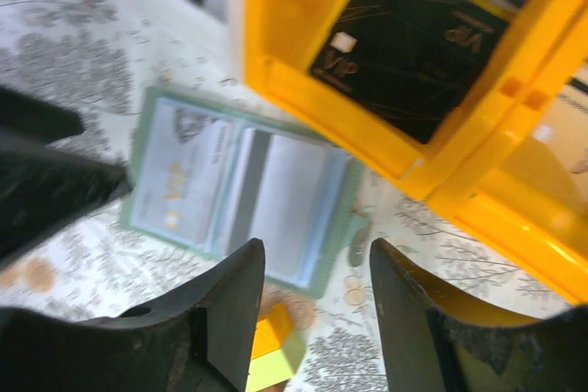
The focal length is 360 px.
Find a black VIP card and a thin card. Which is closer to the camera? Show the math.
Black VIP card: pixel (403, 55), depth ≈ 20.8 cm
Thin card: pixel (179, 178), depth ≈ 24.7 cm
Compare the depths: 20.8 < 24.7
Answer: black VIP card
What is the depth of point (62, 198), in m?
0.138
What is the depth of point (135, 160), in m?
0.259
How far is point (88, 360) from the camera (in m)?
0.042
